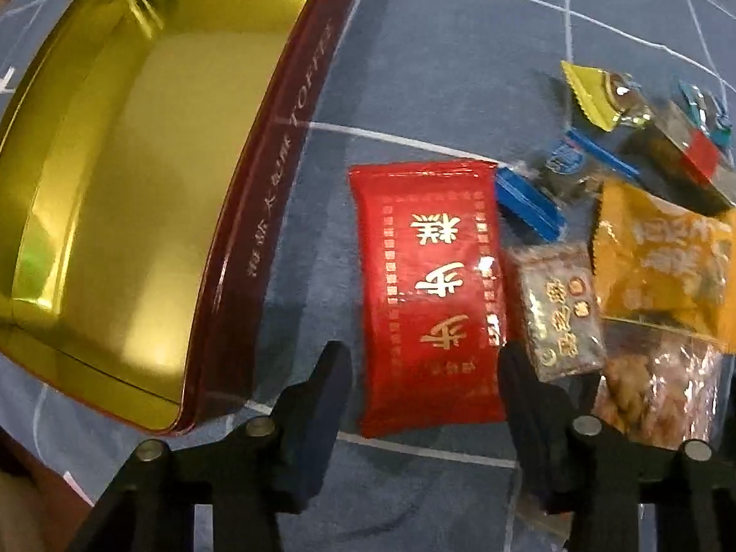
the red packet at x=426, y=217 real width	51 millimetres.
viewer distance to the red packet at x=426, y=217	150 millimetres.
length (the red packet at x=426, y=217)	106 millimetres.
